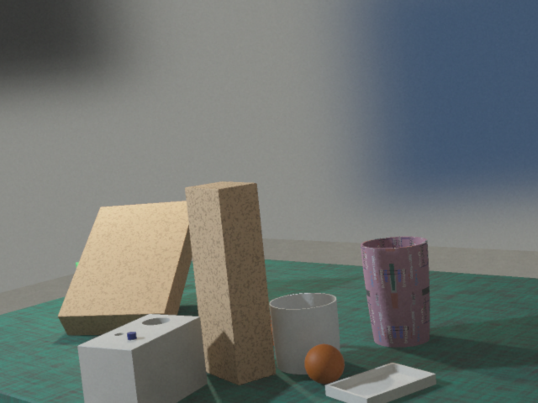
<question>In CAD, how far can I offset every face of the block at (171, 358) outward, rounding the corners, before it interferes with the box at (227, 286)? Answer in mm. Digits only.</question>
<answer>20</answer>
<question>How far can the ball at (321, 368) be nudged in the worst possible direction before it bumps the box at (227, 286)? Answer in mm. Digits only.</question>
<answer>48</answer>
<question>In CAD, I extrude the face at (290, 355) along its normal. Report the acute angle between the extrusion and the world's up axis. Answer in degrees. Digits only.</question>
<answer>87</answer>
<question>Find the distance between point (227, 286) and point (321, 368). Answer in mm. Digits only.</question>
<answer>134</answer>
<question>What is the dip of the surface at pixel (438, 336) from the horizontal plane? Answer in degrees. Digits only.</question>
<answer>0</answer>
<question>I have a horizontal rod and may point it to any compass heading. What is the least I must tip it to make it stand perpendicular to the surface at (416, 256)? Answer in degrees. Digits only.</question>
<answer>1</answer>
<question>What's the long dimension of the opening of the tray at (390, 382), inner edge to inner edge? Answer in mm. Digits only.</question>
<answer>91</answer>
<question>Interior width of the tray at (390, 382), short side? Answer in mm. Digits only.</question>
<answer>55</answer>
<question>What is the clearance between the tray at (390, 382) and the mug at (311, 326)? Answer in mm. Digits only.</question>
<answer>58</answer>
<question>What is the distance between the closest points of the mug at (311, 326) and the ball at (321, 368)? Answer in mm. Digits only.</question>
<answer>13</answer>
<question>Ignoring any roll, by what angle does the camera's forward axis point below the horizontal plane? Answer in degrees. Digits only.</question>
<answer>7</answer>
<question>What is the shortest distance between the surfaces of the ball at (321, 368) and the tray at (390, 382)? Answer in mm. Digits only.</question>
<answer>10</answer>
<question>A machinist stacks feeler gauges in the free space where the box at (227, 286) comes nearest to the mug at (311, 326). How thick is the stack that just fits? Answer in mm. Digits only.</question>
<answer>9</answer>
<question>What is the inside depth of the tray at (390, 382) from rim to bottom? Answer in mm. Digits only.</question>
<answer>8</answer>
